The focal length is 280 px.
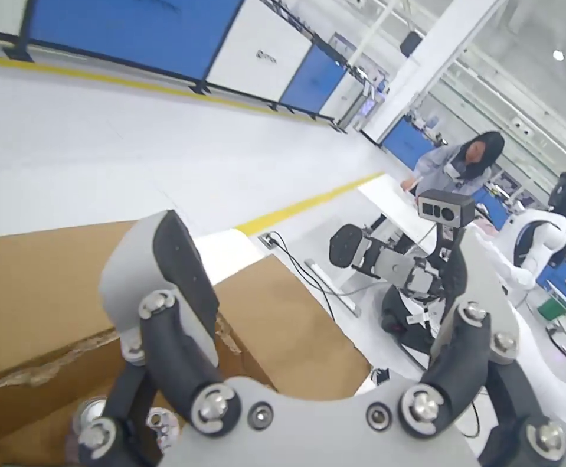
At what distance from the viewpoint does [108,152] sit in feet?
5.244

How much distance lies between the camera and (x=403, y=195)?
76.40 inches

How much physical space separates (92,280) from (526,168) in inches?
398.25

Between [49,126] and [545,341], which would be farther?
[545,341]

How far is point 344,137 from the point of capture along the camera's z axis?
5.411m

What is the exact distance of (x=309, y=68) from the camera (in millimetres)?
3726

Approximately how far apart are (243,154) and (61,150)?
1317 mm

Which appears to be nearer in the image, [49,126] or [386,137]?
[49,126]

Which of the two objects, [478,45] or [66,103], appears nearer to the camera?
[66,103]

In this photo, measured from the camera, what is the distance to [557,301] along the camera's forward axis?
15.617ft

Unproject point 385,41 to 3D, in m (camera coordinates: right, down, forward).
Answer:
(2.651, -5.075, 6.801)

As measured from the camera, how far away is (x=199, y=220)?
5.372ft

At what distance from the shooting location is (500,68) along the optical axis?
6469 millimetres

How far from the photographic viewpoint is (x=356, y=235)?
0.355 metres

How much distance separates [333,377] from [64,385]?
0.980ft

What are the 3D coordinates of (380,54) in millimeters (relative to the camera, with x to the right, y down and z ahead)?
(2564, -4761, 6899)

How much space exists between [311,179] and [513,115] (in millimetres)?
7841

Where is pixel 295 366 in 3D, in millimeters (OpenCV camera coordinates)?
(16, 168, 361)

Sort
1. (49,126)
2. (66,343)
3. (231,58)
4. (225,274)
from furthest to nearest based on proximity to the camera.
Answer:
(231,58)
(49,126)
(225,274)
(66,343)

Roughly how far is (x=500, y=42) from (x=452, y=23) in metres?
2.686

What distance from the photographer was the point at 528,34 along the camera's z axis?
5921 mm

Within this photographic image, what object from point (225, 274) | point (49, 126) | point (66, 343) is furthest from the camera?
point (49, 126)

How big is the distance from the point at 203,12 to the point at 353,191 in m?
2.350
